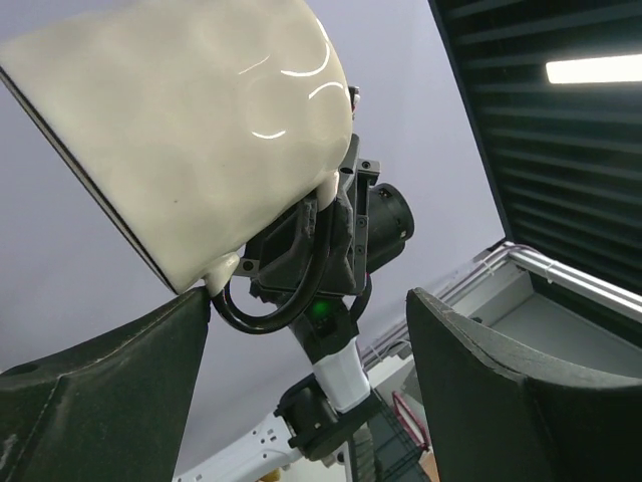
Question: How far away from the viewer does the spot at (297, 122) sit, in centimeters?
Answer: 11.9 centimeters

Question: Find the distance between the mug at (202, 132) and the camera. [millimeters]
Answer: 104 millimeters

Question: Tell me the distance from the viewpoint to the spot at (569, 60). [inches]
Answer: 71.9 inches

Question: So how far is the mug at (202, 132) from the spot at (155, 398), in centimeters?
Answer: 7.1 centimeters

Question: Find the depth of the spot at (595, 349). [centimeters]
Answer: 265.2 centimeters

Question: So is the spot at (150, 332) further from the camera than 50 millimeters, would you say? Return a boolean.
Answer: True

